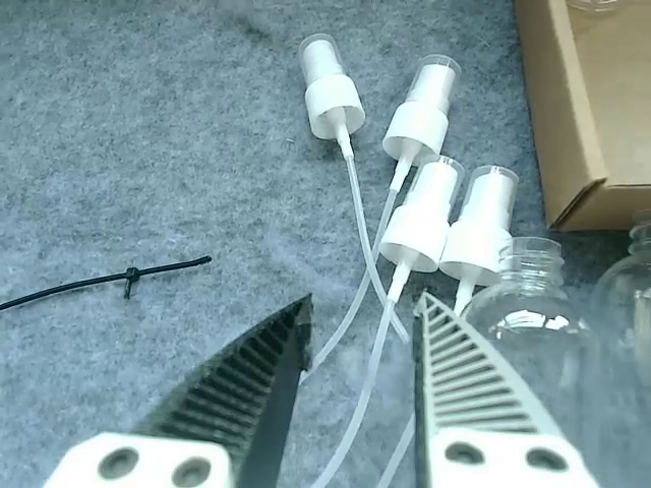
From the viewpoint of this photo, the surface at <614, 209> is 151mm away.
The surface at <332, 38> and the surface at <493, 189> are 110mm apart.
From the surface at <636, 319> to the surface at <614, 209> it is 41mm.
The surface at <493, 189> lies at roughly 166mm from the camera.
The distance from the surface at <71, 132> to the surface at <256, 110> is 92mm.
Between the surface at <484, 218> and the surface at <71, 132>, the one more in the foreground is the surface at <484, 218>.
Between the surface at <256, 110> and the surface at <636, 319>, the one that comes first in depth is the surface at <636, 319>.
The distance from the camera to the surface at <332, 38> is 218mm.
